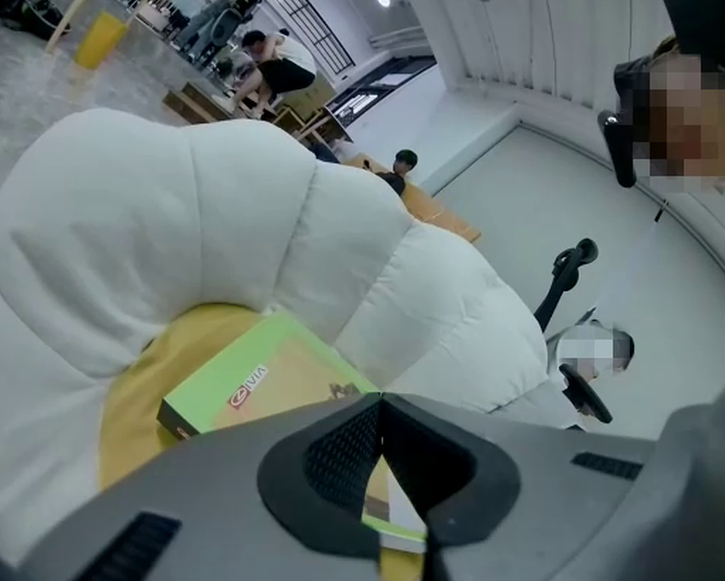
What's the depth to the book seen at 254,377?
0.146 m from the camera.
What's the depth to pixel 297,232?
0.315 m from the camera.
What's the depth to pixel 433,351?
0.361 m from the camera.
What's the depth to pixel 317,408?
0.088 m from the camera.
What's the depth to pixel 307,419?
0.078 m from the camera.
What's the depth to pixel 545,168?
1.573 m from the camera.
